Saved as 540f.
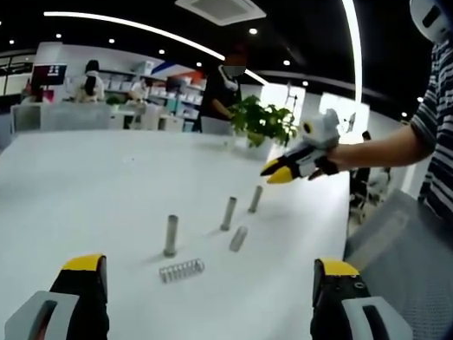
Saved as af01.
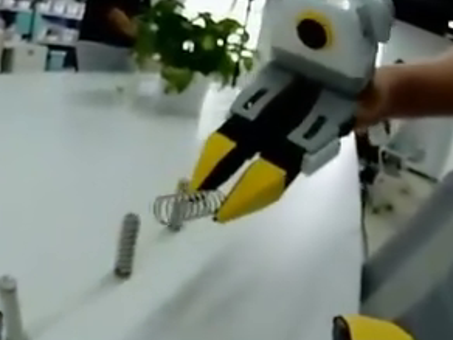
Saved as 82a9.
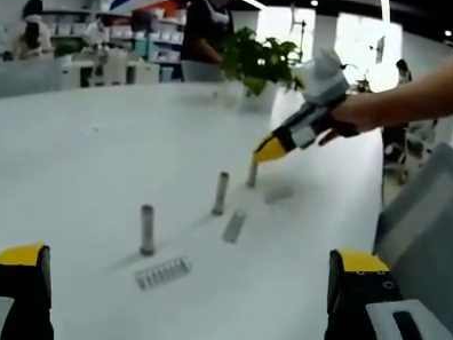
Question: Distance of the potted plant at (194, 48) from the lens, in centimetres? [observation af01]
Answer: 84.4 cm.

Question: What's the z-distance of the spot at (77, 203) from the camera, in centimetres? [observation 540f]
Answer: 23.7 cm.

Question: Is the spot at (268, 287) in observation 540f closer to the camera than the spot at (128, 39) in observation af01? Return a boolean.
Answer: True

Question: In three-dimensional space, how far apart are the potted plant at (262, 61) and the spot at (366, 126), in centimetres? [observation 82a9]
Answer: 63.8 cm.

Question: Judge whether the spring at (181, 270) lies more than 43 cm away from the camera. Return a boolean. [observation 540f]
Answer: False

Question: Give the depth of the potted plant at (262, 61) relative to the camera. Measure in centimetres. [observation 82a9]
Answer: 85.3 cm.

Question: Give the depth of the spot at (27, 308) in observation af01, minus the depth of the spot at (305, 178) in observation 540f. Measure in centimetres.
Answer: -60.1 cm.

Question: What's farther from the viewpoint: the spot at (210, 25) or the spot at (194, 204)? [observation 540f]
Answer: The spot at (210, 25).

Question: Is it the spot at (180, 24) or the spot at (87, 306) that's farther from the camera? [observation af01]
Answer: The spot at (180, 24).

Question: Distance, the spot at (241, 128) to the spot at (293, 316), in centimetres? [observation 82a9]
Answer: 55.9 cm.

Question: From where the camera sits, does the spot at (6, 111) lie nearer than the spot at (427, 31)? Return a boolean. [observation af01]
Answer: True

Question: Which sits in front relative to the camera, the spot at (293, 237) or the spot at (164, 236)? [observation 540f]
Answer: The spot at (164, 236).

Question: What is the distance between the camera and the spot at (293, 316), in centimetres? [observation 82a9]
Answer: 18.9 cm.

